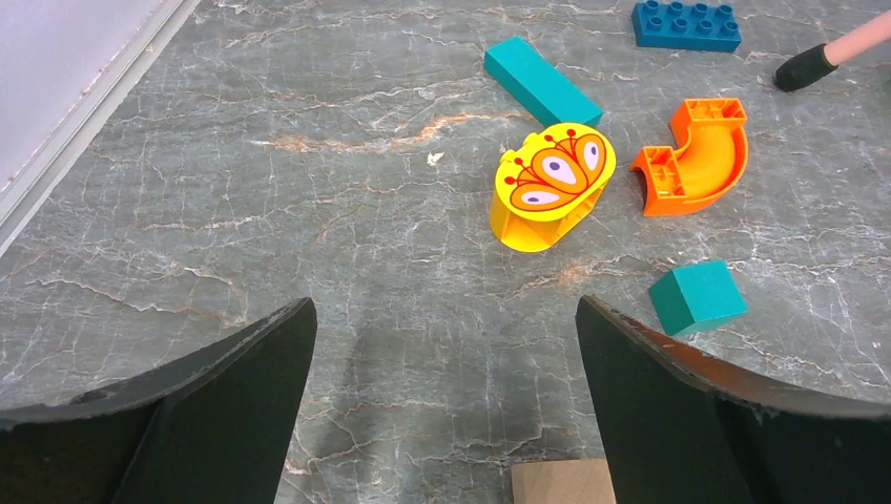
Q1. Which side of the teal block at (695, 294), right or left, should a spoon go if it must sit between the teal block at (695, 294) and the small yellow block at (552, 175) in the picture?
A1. left

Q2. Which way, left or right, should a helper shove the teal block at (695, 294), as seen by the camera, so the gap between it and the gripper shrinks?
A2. left

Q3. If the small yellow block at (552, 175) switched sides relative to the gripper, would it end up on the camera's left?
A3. yes

